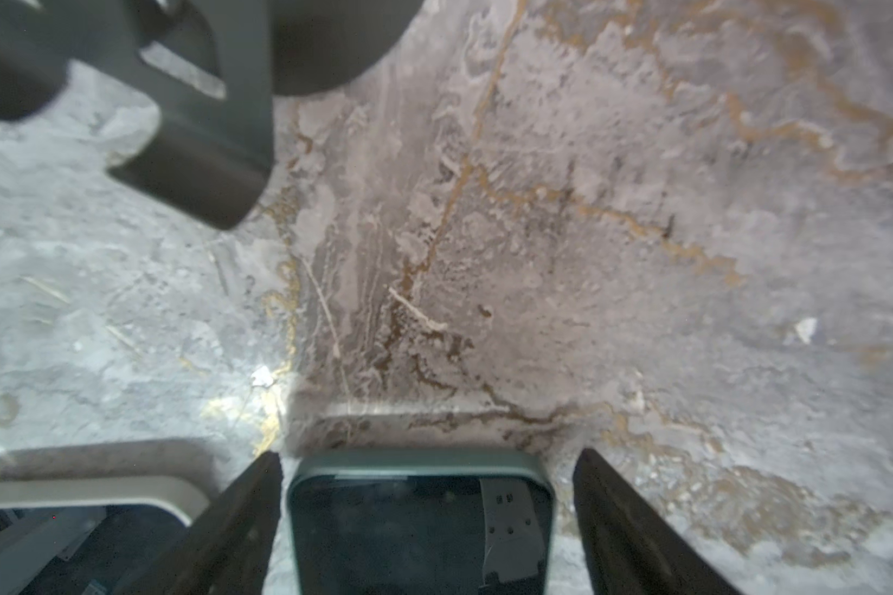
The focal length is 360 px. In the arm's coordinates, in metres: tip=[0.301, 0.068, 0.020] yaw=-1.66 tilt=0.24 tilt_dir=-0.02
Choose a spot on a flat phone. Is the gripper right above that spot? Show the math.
Flat phone: at (421, 531)
Where the gripper would land: (422, 469)
Offset right in the picture: about 0.000 m
Offset up in the picture: about -0.018 m
Picture right, in the arm's axes = (cos(yaw), sin(yaw)) = (cos(-1.66), sin(-1.66)) = (-0.089, -0.996)
Picture up, in the arm's axes = (-sin(yaw), cos(yaw)) = (0.996, -0.089)
Move = offset right * picture right + offset up * picture up = 0.000 * (-0.089, -0.996) + (-0.018) * (0.996, -0.089) = (-0.018, 0.002) m
New position = tip + move = (0.301, 0.068) + (-0.018, 0.002) = (0.283, 0.070) m
Distance to move = sqrt((-0.018)^2 + 0.002^2) = 0.018 m
Lined up (within 0.02 m)? 0.018 < 0.02, so yes
